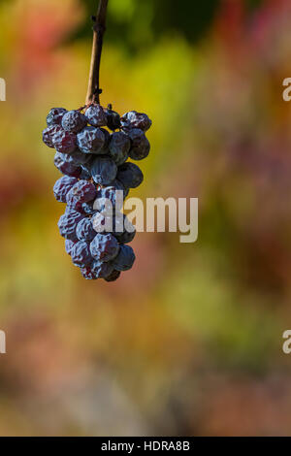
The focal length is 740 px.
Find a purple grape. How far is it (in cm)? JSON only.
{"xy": [119, 146], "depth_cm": 31.0}
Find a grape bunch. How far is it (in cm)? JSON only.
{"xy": [97, 183], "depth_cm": 32.4}
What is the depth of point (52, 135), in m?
0.315
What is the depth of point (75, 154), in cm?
31.5
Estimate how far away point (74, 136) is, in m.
0.312
